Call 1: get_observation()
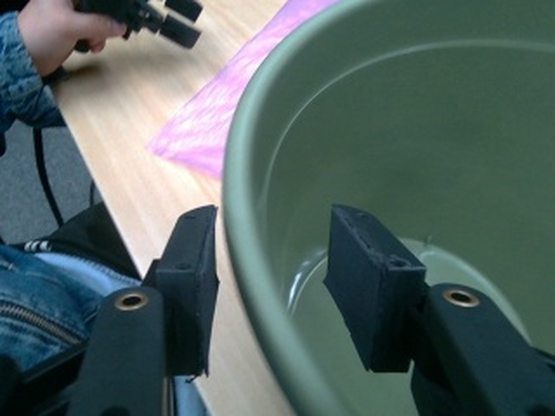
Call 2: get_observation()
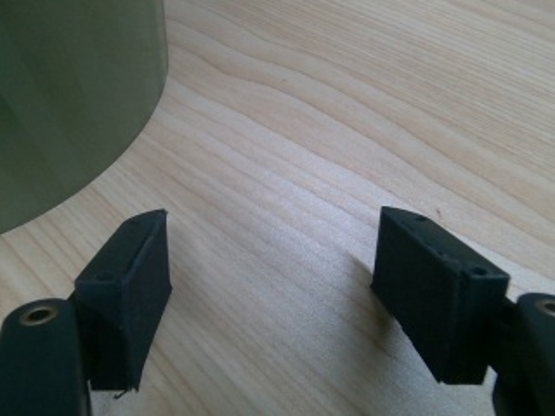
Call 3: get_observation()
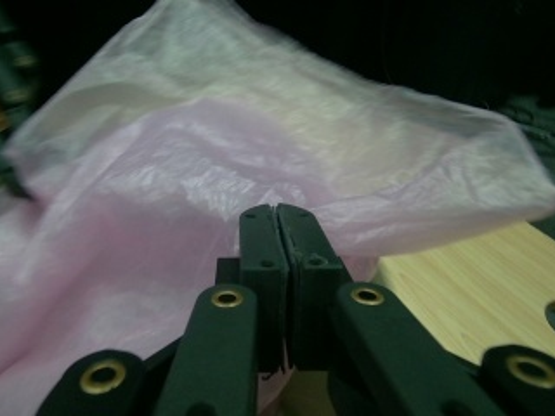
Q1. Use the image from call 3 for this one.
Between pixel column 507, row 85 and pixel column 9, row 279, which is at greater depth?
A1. pixel column 507, row 85

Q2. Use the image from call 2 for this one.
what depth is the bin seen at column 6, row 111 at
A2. 0.082 metres

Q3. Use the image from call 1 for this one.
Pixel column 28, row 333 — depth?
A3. 0.226 metres

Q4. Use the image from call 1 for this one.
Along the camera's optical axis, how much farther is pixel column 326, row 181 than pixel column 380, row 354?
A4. 0.132 metres

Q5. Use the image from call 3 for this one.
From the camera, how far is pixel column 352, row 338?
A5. 0.064 metres

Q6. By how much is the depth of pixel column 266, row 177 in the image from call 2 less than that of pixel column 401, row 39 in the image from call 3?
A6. 1.441 metres

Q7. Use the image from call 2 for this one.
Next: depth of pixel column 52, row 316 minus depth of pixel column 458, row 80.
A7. -0.100 metres

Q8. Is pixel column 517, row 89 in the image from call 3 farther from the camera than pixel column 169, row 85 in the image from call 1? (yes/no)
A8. yes

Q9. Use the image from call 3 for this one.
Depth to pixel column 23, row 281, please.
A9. 0.159 metres

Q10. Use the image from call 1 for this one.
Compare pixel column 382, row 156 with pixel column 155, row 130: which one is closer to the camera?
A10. pixel column 382, row 156

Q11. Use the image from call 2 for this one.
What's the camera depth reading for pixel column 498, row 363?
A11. 0.067 metres

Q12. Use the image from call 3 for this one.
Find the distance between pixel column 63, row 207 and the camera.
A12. 0.165 metres

